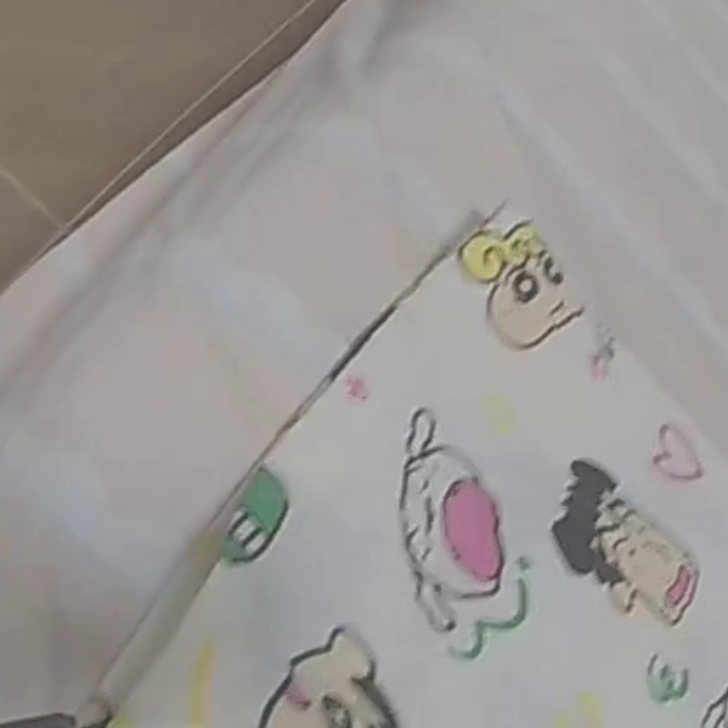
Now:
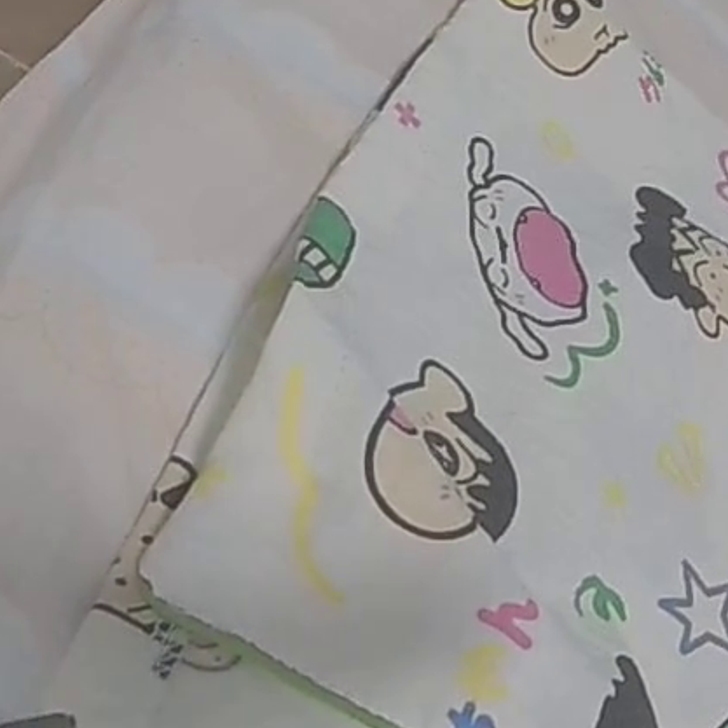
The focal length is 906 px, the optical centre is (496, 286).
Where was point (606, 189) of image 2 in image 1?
[540, 463]
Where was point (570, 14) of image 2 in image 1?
[528, 291]
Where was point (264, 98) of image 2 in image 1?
[227, 361]
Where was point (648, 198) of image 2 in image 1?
[581, 472]
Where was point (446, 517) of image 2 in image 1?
out of view
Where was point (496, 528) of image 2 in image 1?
out of view
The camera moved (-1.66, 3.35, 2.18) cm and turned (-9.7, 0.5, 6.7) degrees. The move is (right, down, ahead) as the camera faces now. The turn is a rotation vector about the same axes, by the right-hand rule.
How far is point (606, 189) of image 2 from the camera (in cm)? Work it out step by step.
In image 1: (540, 463)
Lens distortion: small
With the camera's turn undone = (540, 463) rotated by (9.7, -0.5, -6.7) degrees = (542, 302)
Disparity in y = 302 - 189 = 113 px
Pixels from centre = 302 - 286 = 16 px
Depth = (focal length · move down - pixels from centre · move ahead) / disparity = (906 · 3.35 - 16 · 2.18) / 113 = (3035.1 - 34.88) / 113 = 3000.22 / 113 = 26.6 cm
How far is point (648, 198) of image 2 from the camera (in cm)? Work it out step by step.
In image 1: (581, 472)
Lens distortion: small
With the camera's turn undone = (581, 472) rotated by (9.7, -0.5, -6.7) degrees = (583, 306)
Disparity in y = 306 - 198 = 108 px
Pixels from centre = 306 - 286 = 20 px
Depth = (focal length · move down - pixels from centre · move ahead) / disparity = (906 · 3.35 - 20 · 2.18) / 108 = (3035.1 - 43.6) / 108 = 2991.5 / 108 = 27.7 cm
